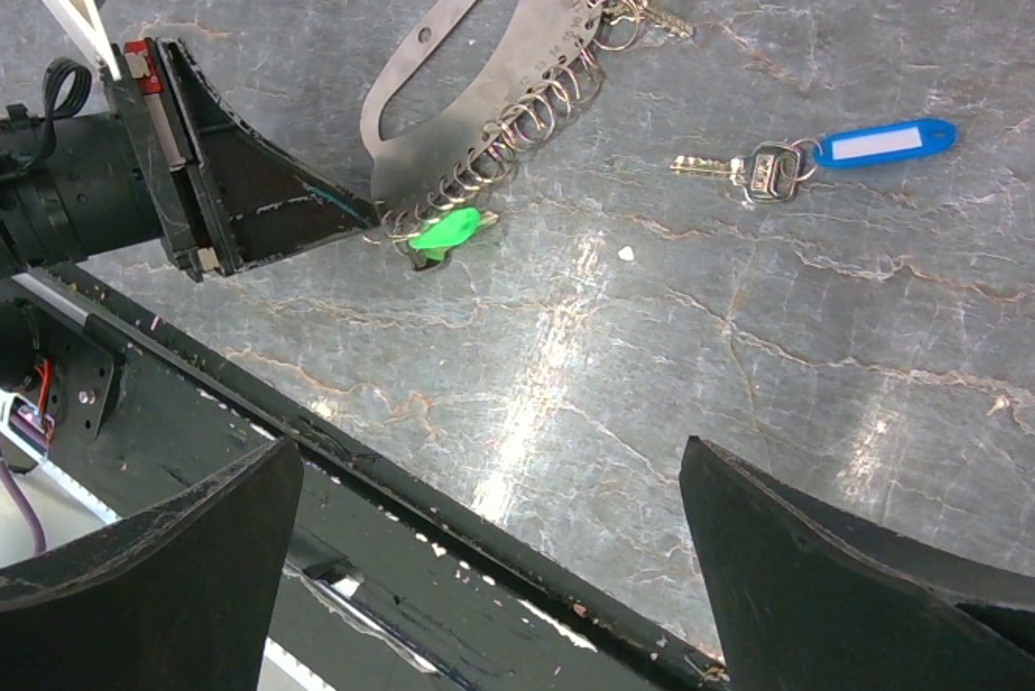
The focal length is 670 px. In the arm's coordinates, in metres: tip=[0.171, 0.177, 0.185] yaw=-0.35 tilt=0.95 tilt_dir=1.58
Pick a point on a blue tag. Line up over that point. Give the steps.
Blue tag: at (915, 139)
Going straight down, the gripper lands at: (659, 407)
Gap right in the image ≈ 0.099 m
Gap up in the image ≈ 0.103 m
Image right, in the arm's axes = (cos(yaw), sin(yaw)) = (cos(-0.35), sin(-0.35)) = (0.939, -0.343)
Image up, in the arm's axes = (-sin(yaw), cos(yaw)) = (0.343, 0.939)
Move = gap right × image right + gap up × image up = 0.099 × (0.939, -0.343) + 0.103 × (0.343, 0.939) = (0.128, 0.063) m
Target = tip + move = (0.171, 0.177) + (0.128, 0.063) = (0.299, 0.240) m
Distance to move = √(0.128² + 0.063²) = 0.143 m
Lined up already (within 0.02 m)? 0.143 ≥ 0.02, so no
